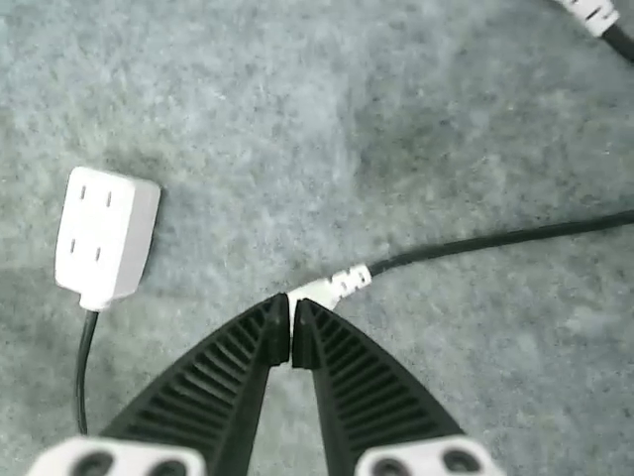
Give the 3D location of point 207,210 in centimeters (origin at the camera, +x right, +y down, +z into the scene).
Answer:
(-4.9, -1.1, 18.5)

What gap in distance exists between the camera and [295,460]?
0.628ft

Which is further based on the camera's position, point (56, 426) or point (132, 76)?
point (56, 426)

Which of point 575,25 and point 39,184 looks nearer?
point 575,25

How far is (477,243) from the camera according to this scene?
165 mm

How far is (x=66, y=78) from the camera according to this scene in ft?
0.62

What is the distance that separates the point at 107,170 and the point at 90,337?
7.1 centimetres

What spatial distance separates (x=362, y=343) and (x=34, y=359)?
18.5 centimetres

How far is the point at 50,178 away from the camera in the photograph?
0.649 ft

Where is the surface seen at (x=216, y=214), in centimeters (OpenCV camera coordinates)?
(-4.6, -1.0, 18.4)

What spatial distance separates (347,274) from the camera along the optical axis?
0.577 ft

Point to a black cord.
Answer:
(495,238)

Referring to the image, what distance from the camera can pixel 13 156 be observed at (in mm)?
200

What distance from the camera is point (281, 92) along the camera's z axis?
17.1 cm

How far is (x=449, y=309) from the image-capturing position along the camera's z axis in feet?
0.56

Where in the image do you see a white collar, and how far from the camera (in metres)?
[333, 284], 0.177 metres

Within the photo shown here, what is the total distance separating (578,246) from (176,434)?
14.4cm

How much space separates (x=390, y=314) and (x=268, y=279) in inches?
2.02
